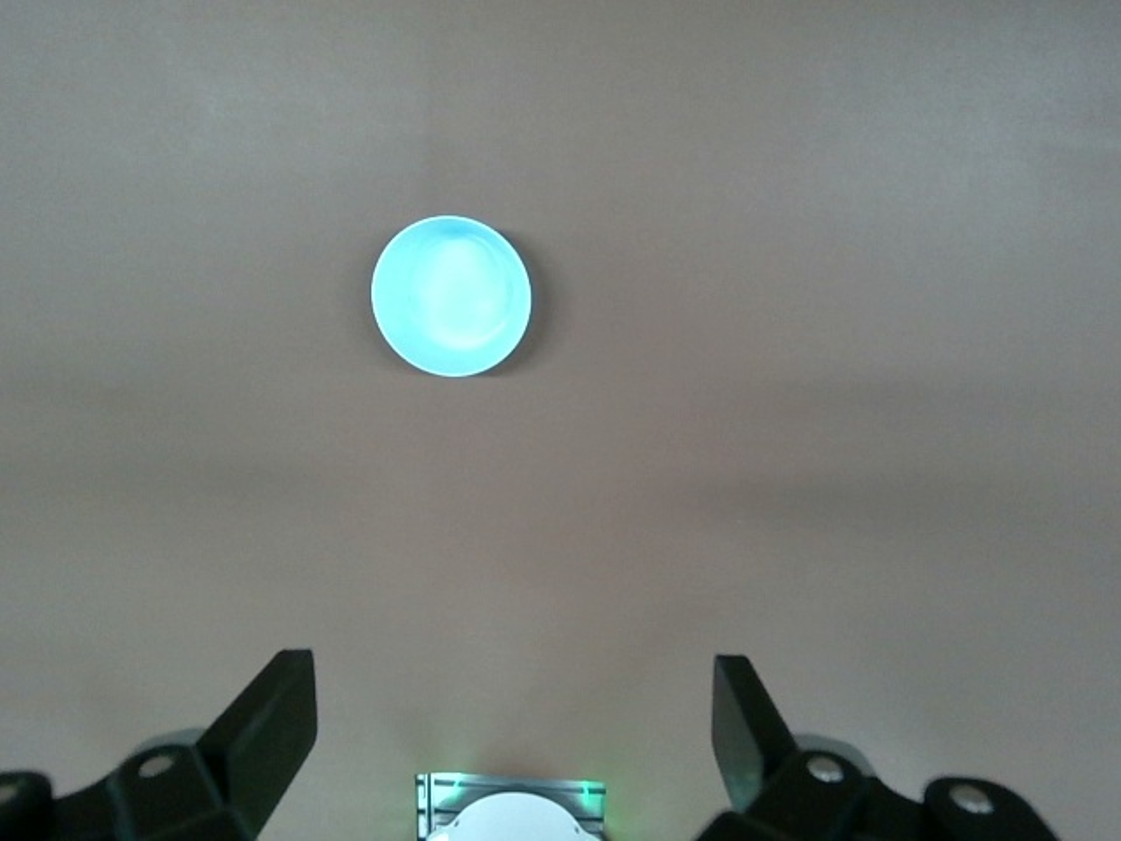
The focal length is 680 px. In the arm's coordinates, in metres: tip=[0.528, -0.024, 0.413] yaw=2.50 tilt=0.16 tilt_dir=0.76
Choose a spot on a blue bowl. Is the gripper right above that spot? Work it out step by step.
Blue bowl: pixel (452, 295)
Spot straight below the gripper: (560, 360)
Error right in the picture ≈ -0.086 m
Error up in the picture ≈ 0.055 m
Picture right, in the arm's axes = (cos(yaw), sin(yaw)) = (cos(2.50), sin(2.50)) = (-0.801, 0.598)
Picture up, in the arm's axes = (-sin(yaw), cos(yaw)) = (-0.598, -0.801)
Move = error right × picture right + error up × picture up = -0.086 × (-0.801, 0.598) + 0.055 × (-0.598, -0.801) = (0.036, -0.095) m
Target = tip + move = (0.528, -0.024) + (0.036, -0.095) = (0.564, -0.119) m
Length of the move = √(0.036² + (-0.095)²) = 0.102 m
Lined up (within 0.02 m)? 0.102 ≥ 0.02, so no
